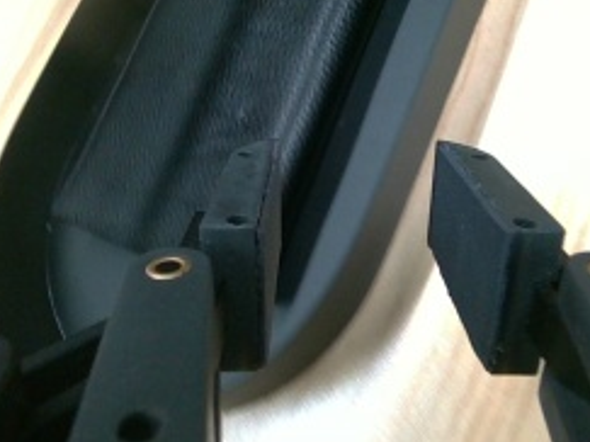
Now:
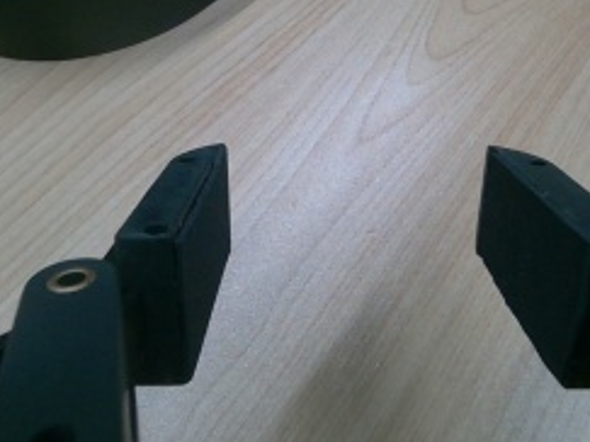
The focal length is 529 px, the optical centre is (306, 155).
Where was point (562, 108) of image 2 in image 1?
out of view
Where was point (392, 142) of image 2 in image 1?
out of view
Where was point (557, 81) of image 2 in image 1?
out of view
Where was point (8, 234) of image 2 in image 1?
out of view
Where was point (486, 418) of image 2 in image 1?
out of view
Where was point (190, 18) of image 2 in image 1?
[365, 298]
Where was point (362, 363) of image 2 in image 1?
out of view
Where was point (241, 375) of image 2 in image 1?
out of view
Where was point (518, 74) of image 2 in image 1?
out of view
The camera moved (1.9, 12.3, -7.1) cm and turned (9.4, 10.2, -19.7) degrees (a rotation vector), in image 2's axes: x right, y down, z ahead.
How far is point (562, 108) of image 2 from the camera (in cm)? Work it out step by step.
In image 1: out of view, so can't triangulate
Depth ≈ 17.4 cm
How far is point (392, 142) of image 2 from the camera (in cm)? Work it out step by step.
In image 1: out of view, so can't triangulate
Depth ≈ 17.2 cm
